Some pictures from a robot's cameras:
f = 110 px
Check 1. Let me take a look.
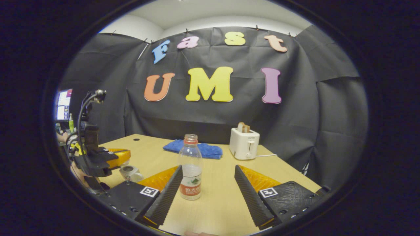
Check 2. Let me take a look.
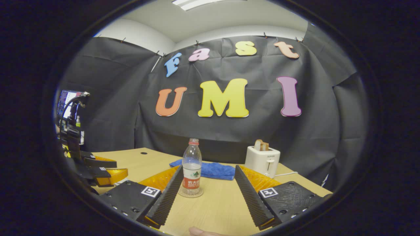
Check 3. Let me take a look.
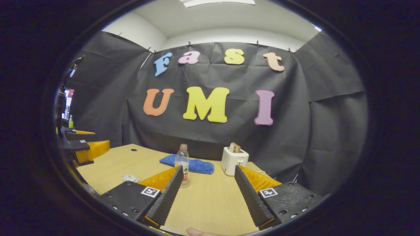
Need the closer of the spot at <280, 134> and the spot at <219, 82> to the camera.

the spot at <280, 134>

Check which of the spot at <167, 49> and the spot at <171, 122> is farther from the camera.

the spot at <167, 49>

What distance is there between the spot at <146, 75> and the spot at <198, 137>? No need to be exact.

around 1.12 meters

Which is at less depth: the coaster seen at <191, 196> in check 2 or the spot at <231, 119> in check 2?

the coaster seen at <191, 196> in check 2

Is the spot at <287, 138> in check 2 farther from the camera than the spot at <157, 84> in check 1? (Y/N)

N

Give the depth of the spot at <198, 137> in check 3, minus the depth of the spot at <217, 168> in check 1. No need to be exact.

0.38 meters

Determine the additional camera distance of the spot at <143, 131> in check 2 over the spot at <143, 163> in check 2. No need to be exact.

around 0.51 meters

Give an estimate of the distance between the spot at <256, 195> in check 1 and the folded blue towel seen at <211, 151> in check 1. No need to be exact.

around 0.53 meters

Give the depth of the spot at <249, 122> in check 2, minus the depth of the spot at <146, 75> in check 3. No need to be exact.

-0.44 meters

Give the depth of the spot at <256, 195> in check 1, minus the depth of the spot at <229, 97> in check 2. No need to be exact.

-0.64 meters

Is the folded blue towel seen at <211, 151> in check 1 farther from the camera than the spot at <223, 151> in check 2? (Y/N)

N

